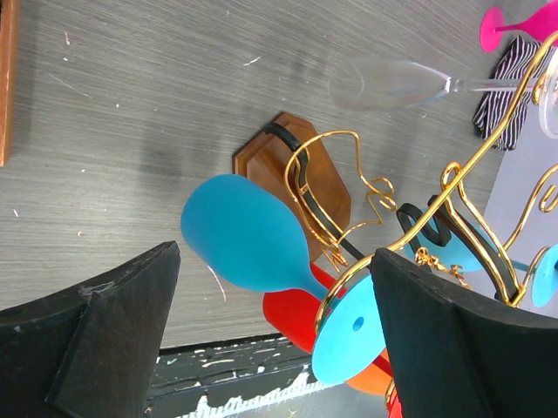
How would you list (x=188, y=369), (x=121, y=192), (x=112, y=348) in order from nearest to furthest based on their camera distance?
1. (x=112, y=348)
2. (x=121, y=192)
3. (x=188, y=369)

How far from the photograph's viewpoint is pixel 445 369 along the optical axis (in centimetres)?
8.4

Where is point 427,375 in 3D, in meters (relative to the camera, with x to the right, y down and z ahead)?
(0.041, 0.046, 0.094)

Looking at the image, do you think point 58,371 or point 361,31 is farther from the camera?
point 361,31

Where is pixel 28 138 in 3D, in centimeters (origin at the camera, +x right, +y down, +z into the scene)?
(-22.7, -6.5, 30.5)

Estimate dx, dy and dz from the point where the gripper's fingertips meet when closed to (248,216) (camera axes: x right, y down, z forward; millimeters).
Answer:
(-20, -13, 97)

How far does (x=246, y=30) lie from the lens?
0.38 m

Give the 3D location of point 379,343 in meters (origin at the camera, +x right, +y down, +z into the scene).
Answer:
(0.062, 0.083, 0.210)

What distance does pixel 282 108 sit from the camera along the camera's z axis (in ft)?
1.43

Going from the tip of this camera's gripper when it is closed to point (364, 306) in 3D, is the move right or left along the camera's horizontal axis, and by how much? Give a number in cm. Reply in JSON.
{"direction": "right", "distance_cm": 4.9}

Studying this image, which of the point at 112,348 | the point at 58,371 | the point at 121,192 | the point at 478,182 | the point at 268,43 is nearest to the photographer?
the point at 58,371

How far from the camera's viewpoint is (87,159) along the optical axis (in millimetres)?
335

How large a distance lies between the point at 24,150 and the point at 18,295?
14.5 cm

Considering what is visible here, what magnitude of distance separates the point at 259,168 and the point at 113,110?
0.17 m

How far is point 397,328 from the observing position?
117 mm

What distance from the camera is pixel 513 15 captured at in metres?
0.65

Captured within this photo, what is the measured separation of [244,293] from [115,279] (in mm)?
400

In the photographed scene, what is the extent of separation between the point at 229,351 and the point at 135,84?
1.234 feet

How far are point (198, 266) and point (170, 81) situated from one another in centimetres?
22.2

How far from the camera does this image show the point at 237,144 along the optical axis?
1.368 ft

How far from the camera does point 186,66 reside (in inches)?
14.20

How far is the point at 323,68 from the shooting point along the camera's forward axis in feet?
1.48

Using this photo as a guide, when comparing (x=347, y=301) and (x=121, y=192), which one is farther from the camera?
(x=121, y=192)

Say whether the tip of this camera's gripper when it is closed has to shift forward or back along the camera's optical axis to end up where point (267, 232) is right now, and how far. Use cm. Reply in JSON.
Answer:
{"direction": "forward", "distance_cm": 8.9}

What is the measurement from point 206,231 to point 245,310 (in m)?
0.27

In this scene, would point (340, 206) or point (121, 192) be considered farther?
point (340, 206)

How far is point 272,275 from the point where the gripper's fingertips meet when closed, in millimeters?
86
